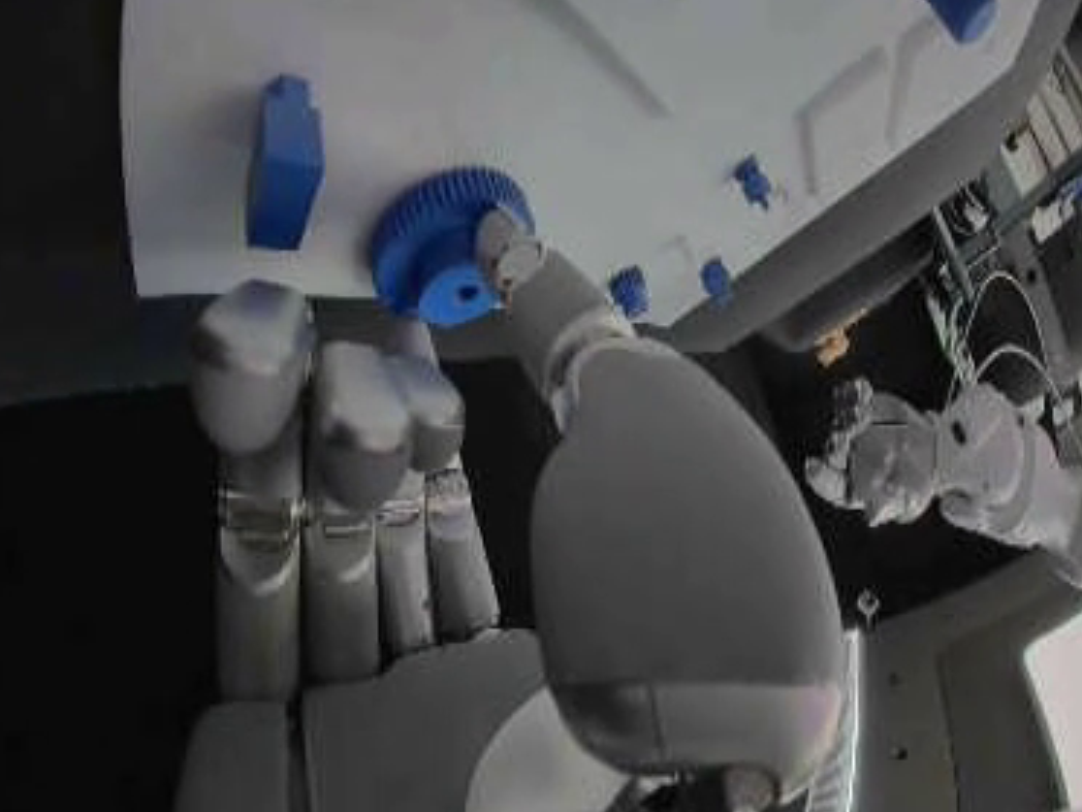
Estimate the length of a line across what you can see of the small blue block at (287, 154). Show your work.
Actual size: about 3.0 cm
Endpoints: (277, 248), (296, 80)
Size in pixels = sqrt((296 - 277)^2 + (248 - 80)^2) = 169 px
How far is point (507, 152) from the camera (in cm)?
11.3
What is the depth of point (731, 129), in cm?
13.1
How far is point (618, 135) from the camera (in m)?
0.120
